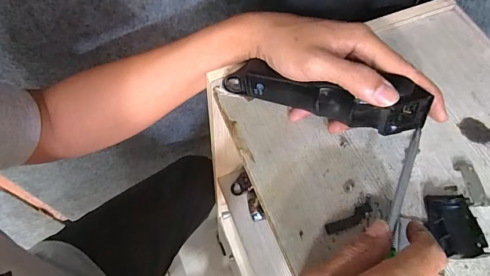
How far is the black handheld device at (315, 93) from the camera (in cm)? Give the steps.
Opposite edges: (226, 76), (425, 123)
Real span ~ 18.4 cm
Span in the image = sqrt((425 - 226)**2 + (123 - 76)**2) = 204 px
Focal length ~ 350 px
Distance from the camera = focal length * real span / span in the image = 350 * 18.4 / 204 = 31.6 cm
